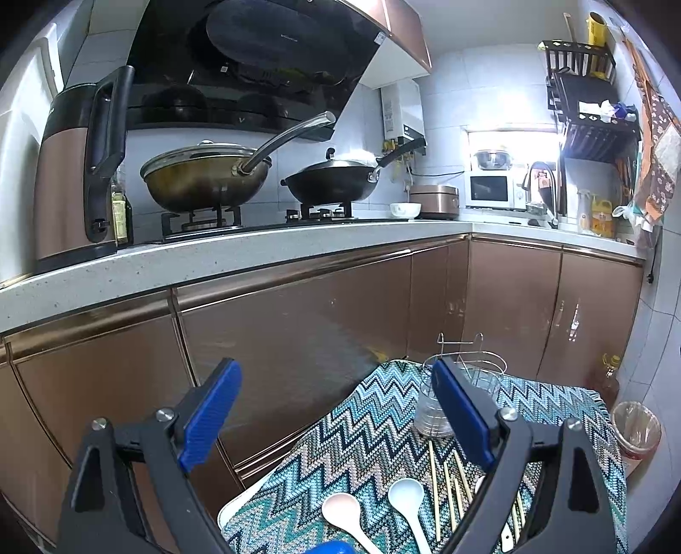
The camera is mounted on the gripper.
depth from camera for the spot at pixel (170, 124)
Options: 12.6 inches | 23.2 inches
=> 23.2 inches
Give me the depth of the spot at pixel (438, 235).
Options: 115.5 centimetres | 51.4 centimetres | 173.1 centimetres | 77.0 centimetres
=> 77.0 centimetres
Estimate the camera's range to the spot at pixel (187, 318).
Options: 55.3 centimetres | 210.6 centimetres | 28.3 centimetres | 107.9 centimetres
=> 28.3 centimetres
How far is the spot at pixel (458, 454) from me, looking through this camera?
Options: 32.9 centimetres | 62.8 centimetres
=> 32.9 centimetres
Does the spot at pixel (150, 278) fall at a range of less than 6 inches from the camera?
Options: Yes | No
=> No
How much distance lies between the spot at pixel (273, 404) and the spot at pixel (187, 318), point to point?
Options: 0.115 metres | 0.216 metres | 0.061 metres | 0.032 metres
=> 0.216 metres
